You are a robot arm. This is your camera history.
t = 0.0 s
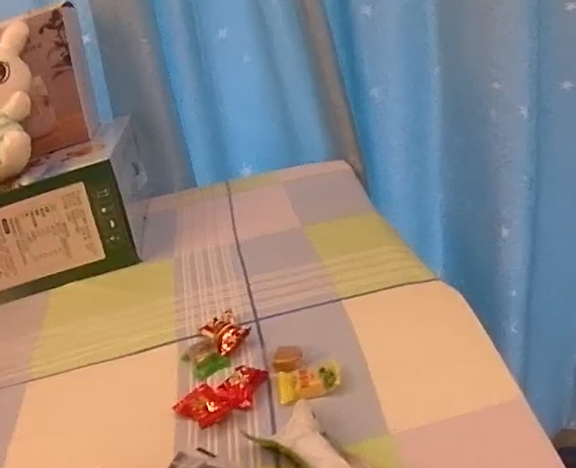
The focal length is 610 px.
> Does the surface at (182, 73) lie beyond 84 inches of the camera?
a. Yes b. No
b.
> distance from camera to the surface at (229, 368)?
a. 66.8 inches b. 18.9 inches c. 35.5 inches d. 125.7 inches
b.
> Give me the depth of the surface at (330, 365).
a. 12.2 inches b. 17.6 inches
b.
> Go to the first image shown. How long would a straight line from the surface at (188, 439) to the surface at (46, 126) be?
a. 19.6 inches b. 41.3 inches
a.
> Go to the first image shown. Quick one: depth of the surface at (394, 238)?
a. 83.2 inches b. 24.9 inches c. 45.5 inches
b.
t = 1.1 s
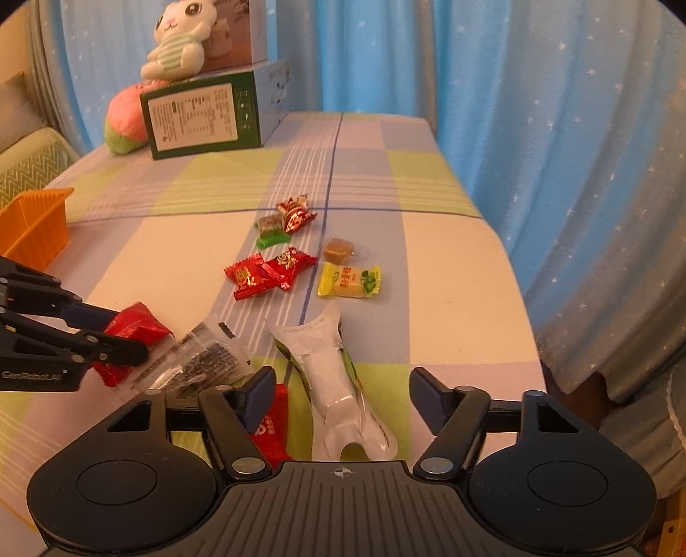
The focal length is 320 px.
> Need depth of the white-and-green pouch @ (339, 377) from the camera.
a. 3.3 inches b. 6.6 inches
b.
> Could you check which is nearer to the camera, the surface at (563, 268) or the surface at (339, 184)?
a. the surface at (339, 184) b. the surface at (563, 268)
a.
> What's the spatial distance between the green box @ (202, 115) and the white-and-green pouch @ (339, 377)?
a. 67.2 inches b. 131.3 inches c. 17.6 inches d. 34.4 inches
c.
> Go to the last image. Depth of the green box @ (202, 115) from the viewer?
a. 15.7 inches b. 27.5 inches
a.
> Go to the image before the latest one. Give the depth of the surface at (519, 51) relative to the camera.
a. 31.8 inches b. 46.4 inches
a.
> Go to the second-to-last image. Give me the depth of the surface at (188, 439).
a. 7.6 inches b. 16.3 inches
b.
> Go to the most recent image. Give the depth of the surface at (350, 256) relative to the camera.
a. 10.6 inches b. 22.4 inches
a.
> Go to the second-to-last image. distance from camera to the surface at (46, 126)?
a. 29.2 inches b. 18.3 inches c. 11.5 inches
a.
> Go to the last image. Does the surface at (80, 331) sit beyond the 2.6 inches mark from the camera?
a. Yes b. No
a.
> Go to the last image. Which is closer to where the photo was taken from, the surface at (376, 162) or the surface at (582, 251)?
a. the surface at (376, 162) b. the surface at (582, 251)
a.
